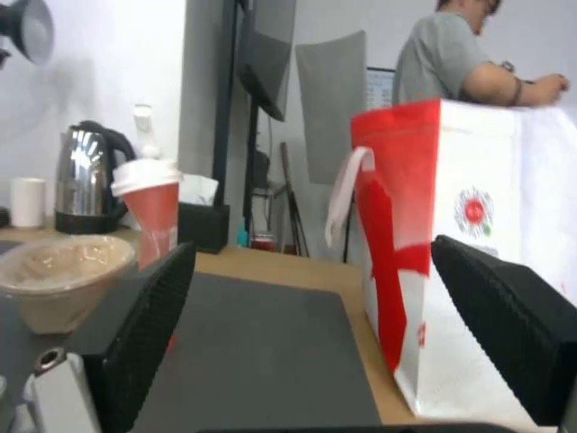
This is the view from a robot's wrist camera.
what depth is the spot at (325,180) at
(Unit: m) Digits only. 2.135
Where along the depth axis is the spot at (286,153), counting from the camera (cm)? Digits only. 323.0
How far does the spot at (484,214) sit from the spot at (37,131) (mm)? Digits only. 1230
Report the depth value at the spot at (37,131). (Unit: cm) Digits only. 94.4
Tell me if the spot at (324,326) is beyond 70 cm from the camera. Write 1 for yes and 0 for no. 0
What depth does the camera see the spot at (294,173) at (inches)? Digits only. 133.1
